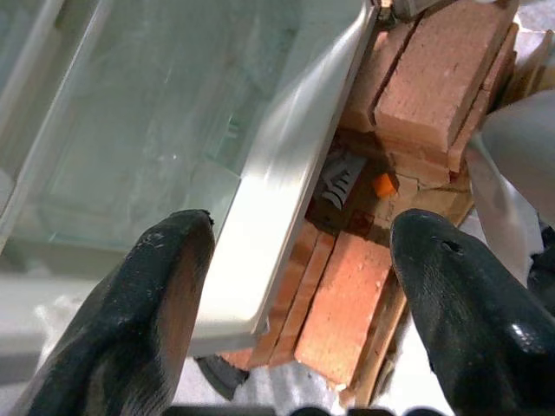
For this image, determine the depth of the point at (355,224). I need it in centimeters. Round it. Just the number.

61

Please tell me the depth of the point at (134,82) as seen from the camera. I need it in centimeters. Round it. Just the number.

30

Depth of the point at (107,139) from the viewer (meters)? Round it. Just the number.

0.29

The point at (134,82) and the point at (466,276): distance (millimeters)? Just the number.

312

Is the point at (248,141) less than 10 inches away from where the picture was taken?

no

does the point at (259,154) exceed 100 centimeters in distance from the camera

no

